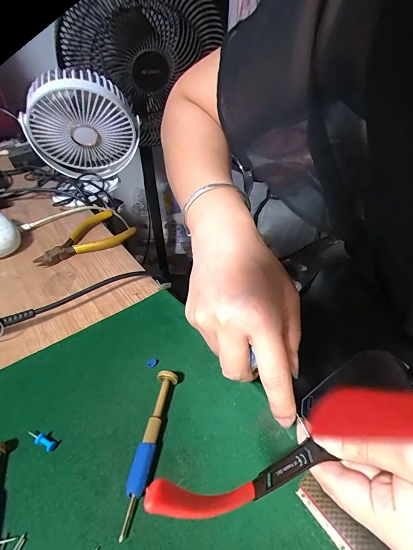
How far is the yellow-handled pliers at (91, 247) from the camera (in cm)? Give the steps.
Edge pixels: (36, 264), (124, 220)
Physical size parallel to the image plane ≈ 13.0 cm
Apparent size = √((124 − 36)² + (264 − 220)²) = 98 px
Focal length ≈ 300 px
Distance = focal length × physical size / apparent size = 300 × 13.0 / 98 = 39.8 cm
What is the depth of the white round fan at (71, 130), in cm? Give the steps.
Edge pixels: (20, 123), (140, 123)
Physical size parallel to the image plane ≈ 18.8 cm
Apparent size = 140 − 20 = 120 px
Distance = focal length × physical size / apparent size = 300 × 18.8 / 120 = 47.0 cm
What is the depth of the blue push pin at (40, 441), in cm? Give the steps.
Edge pixels: (28, 431), (54, 449)
Physical size parallel to the image plane ≈ 2.2 cm
Apparent size = √((54 − 28)² + (449 − 431)²) = 32 px
Distance = focal length × physical size / apparent size = 300 × 2.2 / 32 = 20.6 cm
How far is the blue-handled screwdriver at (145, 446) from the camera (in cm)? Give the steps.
Edge pixels: (169, 371), (119, 543)
Physical size parallel to the image plane ≈ 11.9 cm
Apparent size = √((169 − 119)² + (543 − 371)²) = 179 px
Distance = focal length × physical size / apparent size = 300 × 11.9 / 179 = 19.9 cm
